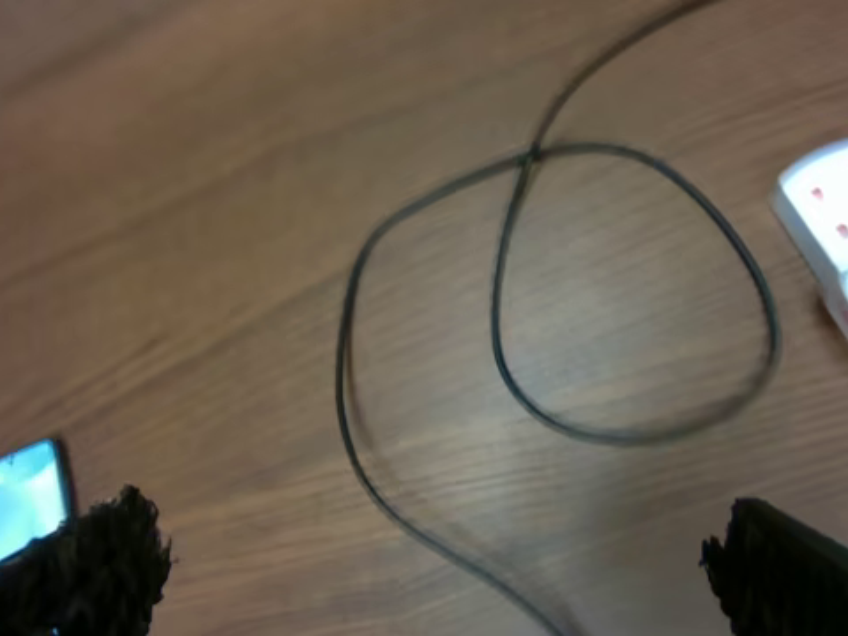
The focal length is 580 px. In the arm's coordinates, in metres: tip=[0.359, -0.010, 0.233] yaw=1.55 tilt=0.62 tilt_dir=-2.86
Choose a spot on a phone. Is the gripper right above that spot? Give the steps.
Phone: pixel (18, 486)
Spot straight below the gripper: (539, 442)
Error right in the picture ~ -0.356 m
Error up in the picture ~ -0.039 m
Picture right, in the arm's axes = (cos(yaw), sin(yaw)) = (cos(1.55), sin(1.55)) = (0.021, 1.000)
Picture up, in the arm's axes = (-sin(yaw), cos(yaw)) = (-1.000, 0.021)
Move = error right * picture right + error up * picture up = -0.356 * (0.021, 1.000) + (-0.039) * (-1.000, 0.021) = (0.032, -0.357) m
Goal = tip + move = (0.359, -0.010) + (0.032, -0.357) = (0.391, -0.367) m
Distance to move = sqrt(0.032**2 + (-0.357)**2) = 0.358 m
Lined up (within 0.02 m)? 0.358 >= 0.02, so no
